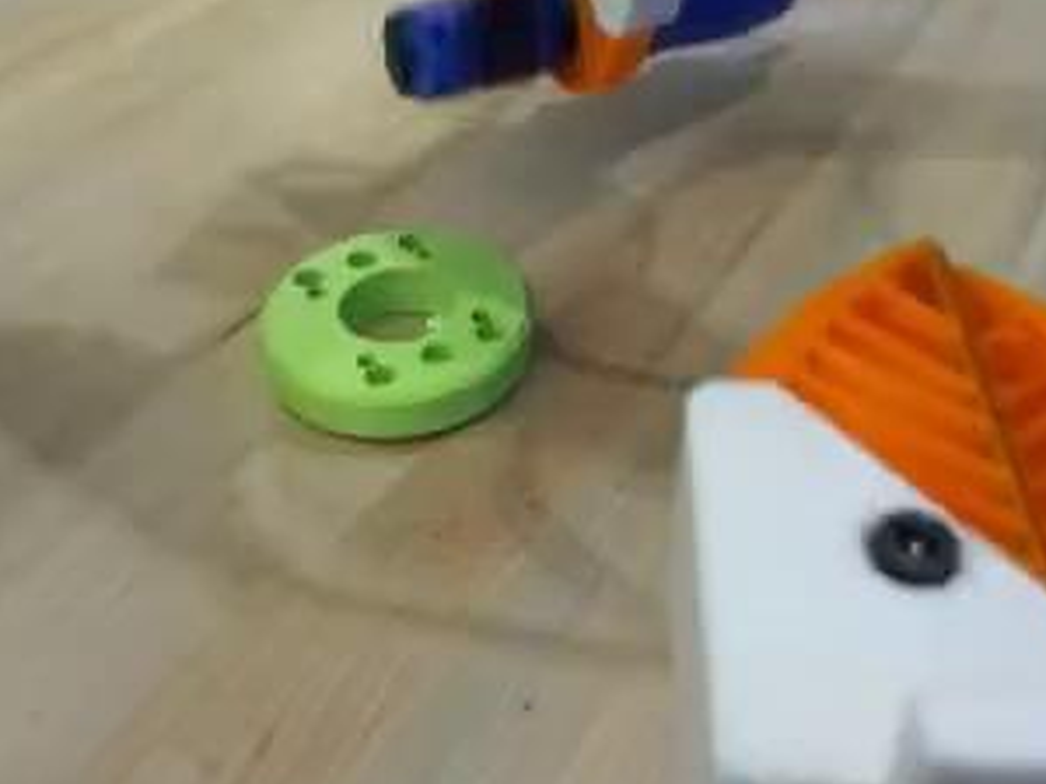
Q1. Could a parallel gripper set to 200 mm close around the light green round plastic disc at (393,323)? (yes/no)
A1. Yes.

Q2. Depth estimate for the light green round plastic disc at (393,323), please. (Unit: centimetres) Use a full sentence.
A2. The distance between the lens and the light green round plastic disc at (393,323) is 43.6 cm.

